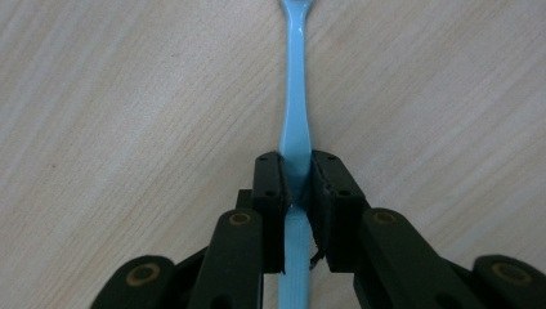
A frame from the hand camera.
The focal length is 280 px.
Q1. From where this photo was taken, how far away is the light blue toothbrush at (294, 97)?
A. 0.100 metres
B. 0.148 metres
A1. A.

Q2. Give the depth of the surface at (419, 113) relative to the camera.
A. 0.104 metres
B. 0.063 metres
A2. A.

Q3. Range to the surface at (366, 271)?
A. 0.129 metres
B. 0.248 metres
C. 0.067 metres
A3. C.

